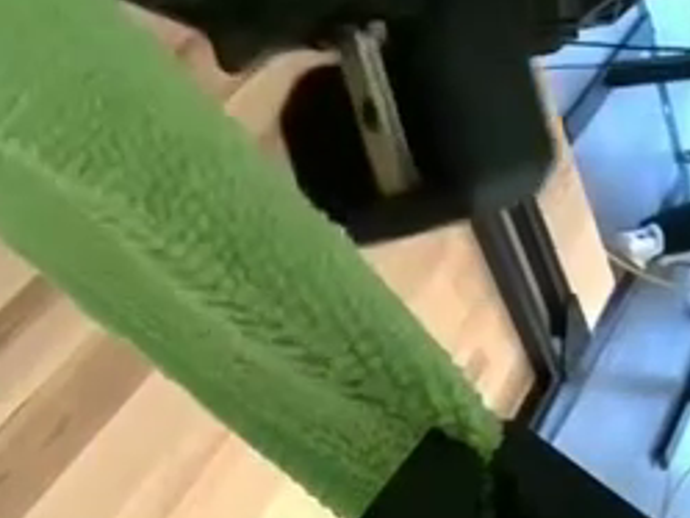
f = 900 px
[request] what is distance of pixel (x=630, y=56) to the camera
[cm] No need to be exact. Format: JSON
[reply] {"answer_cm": 274}
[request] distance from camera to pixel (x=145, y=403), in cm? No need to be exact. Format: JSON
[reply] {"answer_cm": 52}
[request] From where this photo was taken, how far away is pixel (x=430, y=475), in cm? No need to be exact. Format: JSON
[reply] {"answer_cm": 9}
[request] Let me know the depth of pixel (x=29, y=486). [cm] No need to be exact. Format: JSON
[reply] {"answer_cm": 46}
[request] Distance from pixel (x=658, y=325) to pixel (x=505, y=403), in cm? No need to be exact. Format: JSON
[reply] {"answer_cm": 267}
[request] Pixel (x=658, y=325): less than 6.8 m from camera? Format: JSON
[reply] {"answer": true}
